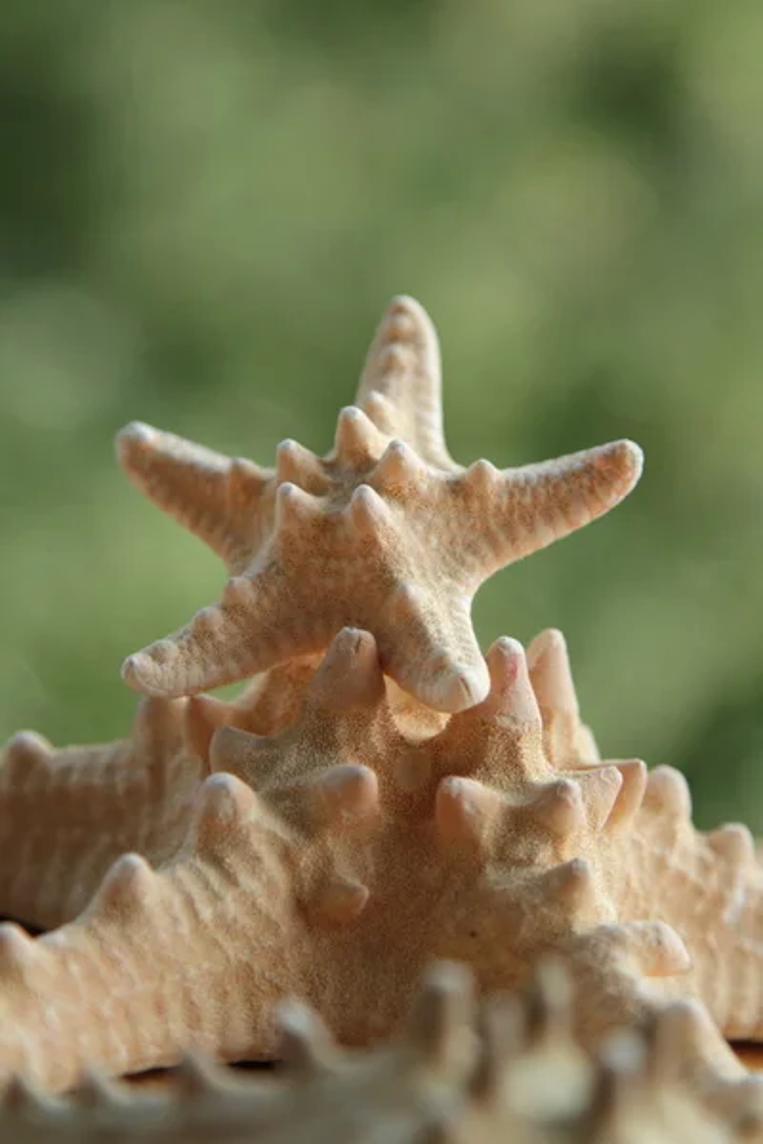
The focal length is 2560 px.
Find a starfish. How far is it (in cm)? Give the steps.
Pixel: (363, 531)
Edges: (126, 660), (638, 450)
Apparent size = sqrt((638 - 126)^2 + (660 - 450)^2) = 553 px
Actual size: about 5.2 cm
Distance = focal length * actual size / apparent size = 2560 * 5.2 / 553 = 24.1 cm
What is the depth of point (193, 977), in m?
0.220
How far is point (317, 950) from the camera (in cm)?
22.5
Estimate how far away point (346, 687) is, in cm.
23.2
